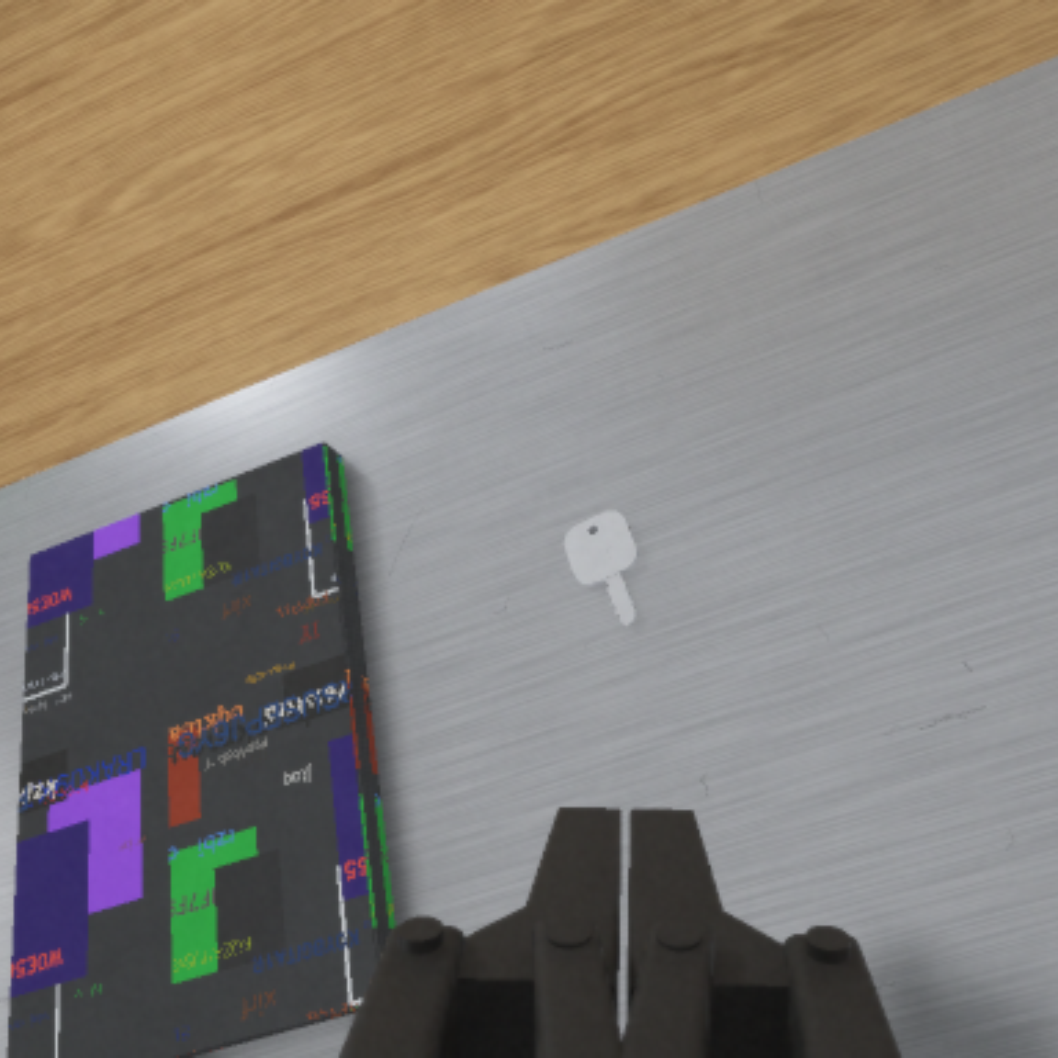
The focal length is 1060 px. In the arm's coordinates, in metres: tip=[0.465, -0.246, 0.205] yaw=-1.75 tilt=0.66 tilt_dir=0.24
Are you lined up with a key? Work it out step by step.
Key: pixel (604, 557)
Where the gripper would land if it went straight down: (834, 942)
Error right in the image ≈ -0.080 m
Error up in the image ≈ 0.140 m
Image right, in the arm's axes = (cos(yaw), sin(yaw)) = (cos(-1.75), sin(-1.75)) = (-0.178, -0.984)
Image up, in the arm's axes = (-sin(yaw), cos(yaw)) = (0.984, -0.178)
Move = error right × image right + error up × image up = -0.080 × (-0.178, -0.984) + 0.140 × (0.984, -0.178) = (0.152, 0.054) m
Goal = tip + move = (0.465, -0.246) + (0.152, 0.054) = (0.617, -0.192) m
Distance to move = √(0.152² + 0.054²) = 0.161 m
Lined up (within 0.02 m)? 0.161 ≥ 0.02, so no
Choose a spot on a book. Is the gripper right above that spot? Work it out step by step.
Book: pixel (196, 778)
Where the gripper would land if it went straight down: (834, 942)
Error right in the image ≈ -0.246 m
Error up in the image ≈ 0.059 m
Image right, in the arm's axes = (cos(yaw), sin(yaw)) = (cos(-1.75), sin(-1.75)) = (-0.178, -0.984)
Image up, in the arm's axes = (-sin(yaw), cos(yaw)) = (0.984, -0.178)
Move = error right × image right + error up × image up = -0.246 × (-0.178, -0.984) + 0.059 × (0.984, -0.178) = (0.102, 0.232) m
Goal = tip + move = (0.465, -0.246) + (0.102, 0.232) = (0.567, -0.014) m
Distance to move = √(0.102² + 0.232²) = 0.253 m
Lined up (within 0.02 m)? 0.253 ≥ 0.02, so no
